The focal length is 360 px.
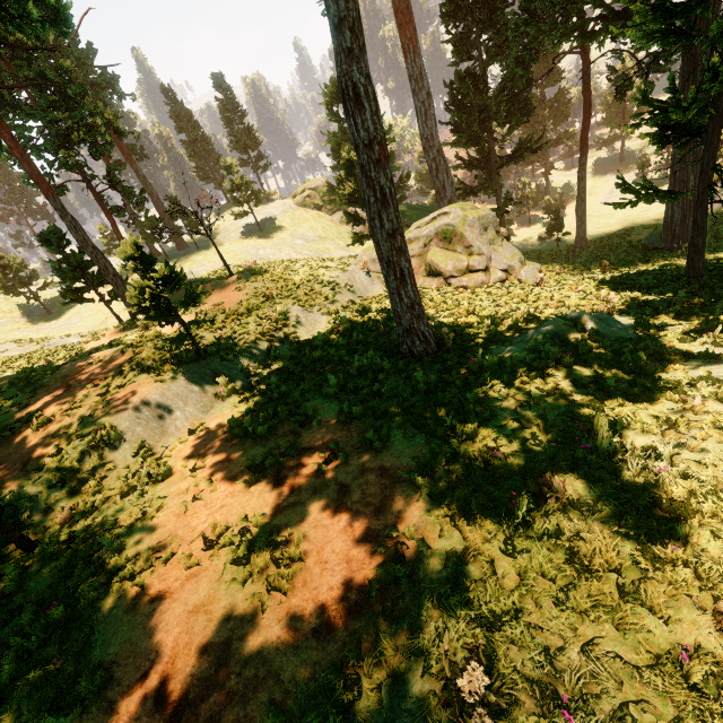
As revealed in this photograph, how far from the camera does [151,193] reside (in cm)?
4344

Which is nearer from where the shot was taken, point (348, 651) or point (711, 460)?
point (348, 651)

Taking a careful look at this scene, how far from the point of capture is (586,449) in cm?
500

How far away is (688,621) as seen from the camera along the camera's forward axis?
3023 millimetres

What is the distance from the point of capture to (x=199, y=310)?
15125 millimetres

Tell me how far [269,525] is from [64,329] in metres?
42.2

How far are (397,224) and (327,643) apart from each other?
23.9 ft

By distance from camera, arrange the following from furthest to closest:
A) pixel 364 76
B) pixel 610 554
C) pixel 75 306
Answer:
pixel 75 306 > pixel 364 76 > pixel 610 554

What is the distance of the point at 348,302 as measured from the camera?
16438mm

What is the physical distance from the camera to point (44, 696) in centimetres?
432

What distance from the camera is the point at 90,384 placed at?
10.3m

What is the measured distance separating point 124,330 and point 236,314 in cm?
740

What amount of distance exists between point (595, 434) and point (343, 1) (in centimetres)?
787

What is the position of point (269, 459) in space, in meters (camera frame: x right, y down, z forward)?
(-1.78, 1.89, 7.00)

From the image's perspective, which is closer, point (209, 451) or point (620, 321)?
point (209, 451)

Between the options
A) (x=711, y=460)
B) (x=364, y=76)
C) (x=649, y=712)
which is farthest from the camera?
(x=364, y=76)

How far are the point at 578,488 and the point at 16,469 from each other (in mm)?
10993

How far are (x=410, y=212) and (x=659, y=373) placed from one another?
968 inches

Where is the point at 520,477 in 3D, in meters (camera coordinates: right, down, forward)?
(2.21, 1.61, 5.04)

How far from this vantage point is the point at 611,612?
3.27 meters

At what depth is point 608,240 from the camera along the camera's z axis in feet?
98.6

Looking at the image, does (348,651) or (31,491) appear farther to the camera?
(31,491)

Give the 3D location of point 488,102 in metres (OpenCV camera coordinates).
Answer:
(9.27, -18.90, 26.36)
